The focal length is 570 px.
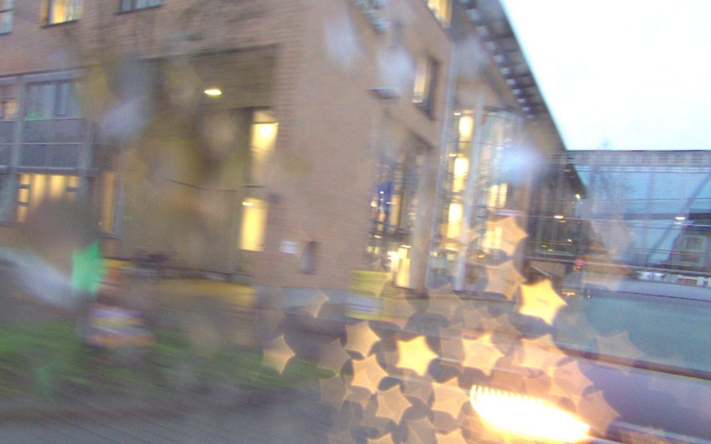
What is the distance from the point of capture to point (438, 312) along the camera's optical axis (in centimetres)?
1903

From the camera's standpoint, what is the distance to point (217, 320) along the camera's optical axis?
1095cm

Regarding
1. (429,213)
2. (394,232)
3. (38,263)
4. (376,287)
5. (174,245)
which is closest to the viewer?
(376,287)

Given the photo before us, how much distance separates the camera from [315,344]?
9.40m

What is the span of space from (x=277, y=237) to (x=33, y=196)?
10.7 m

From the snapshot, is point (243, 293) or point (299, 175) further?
point (243, 293)

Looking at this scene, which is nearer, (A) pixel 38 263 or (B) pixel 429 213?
(A) pixel 38 263

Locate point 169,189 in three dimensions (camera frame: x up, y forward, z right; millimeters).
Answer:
(1128, 19883, -6604)

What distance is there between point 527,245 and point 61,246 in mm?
35839

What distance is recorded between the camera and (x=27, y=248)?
18.5m

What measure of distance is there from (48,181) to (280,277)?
981cm

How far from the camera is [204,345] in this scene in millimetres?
7789

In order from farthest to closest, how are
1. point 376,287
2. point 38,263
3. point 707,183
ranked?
point 38,263 > point 707,183 > point 376,287

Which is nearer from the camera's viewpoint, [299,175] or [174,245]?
[299,175]

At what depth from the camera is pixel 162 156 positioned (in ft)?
64.1

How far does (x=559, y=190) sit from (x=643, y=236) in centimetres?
640

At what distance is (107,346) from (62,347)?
1.53m

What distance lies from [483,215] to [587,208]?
7725mm

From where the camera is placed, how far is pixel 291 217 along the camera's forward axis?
14587mm

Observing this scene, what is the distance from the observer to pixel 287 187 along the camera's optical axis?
47.3 feet

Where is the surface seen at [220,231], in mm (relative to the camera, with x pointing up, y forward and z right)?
(-320, 21137, -5114)

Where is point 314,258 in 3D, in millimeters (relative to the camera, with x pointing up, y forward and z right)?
(-994, 16111, -1173)

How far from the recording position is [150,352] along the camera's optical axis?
6.77m
